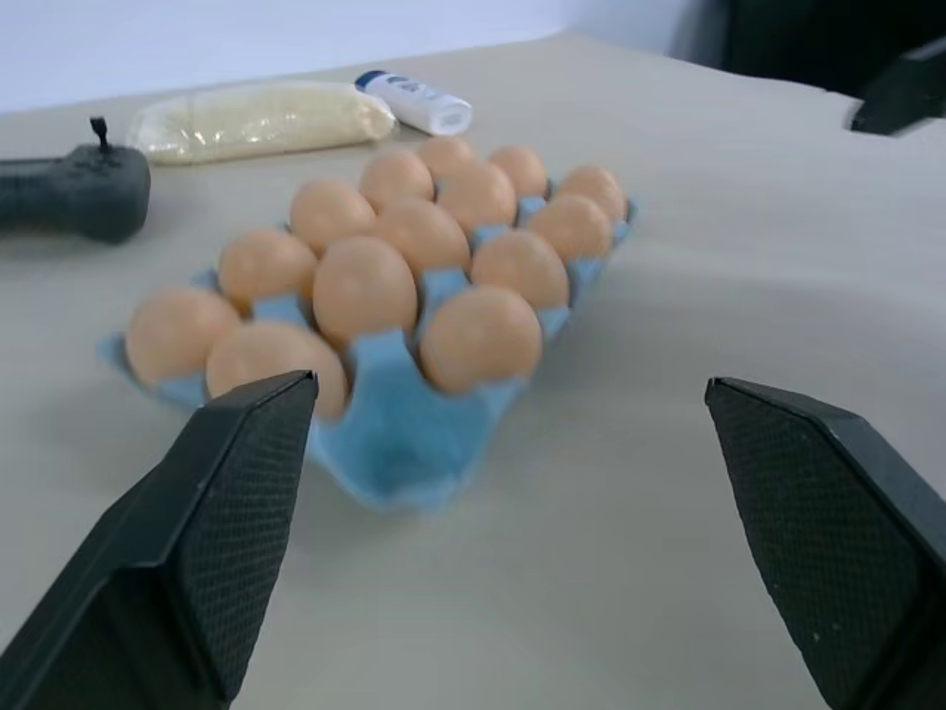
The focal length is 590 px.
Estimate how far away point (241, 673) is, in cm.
7.0
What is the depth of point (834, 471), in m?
0.069
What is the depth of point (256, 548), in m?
0.075
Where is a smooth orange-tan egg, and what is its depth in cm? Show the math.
Position in the image: (484, 333)
Endpoints: (419, 352), (538, 321)
Size in pixels = √((538 − 419)² + (352 − 321)²) = 123 px
Physical size ≈ 4.4 cm
Distance from the camera = focal length × physical size ÷ size in pixels = 590 × 4.4 ÷ 123 = 21.1 cm
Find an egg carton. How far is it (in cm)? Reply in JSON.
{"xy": [405, 447], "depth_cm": 18.7}
